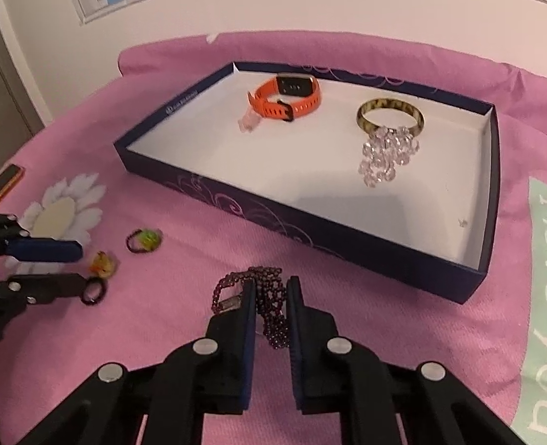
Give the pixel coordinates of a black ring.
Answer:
(93, 293)

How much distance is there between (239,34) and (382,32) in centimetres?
21.3

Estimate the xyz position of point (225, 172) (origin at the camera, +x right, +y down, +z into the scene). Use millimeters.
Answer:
(-38, -40, 241)

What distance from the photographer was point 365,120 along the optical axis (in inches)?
9.50

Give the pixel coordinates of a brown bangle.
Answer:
(389,114)

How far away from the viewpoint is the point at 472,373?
4.45 inches

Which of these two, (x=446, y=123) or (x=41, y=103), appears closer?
(x=446, y=123)

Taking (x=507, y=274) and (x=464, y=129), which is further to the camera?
(x=464, y=129)

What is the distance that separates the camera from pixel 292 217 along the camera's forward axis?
168mm

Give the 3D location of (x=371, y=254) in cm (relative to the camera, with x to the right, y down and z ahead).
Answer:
(5.1, 1.7, 15.2)

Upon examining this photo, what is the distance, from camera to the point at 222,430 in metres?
0.119

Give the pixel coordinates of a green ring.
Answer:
(145, 240)

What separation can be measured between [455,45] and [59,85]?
4.059 feet

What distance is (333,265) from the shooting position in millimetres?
171

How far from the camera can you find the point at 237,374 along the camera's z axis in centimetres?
7.3

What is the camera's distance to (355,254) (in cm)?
16.0

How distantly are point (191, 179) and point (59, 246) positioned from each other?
0.111m

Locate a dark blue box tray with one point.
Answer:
(307, 228)

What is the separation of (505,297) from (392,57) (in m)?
0.294

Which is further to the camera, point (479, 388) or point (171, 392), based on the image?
point (479, 388)

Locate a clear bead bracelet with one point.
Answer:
[386, 155]

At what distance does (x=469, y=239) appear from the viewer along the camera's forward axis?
0.163 meters

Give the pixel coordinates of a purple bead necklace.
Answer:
(272, 308)
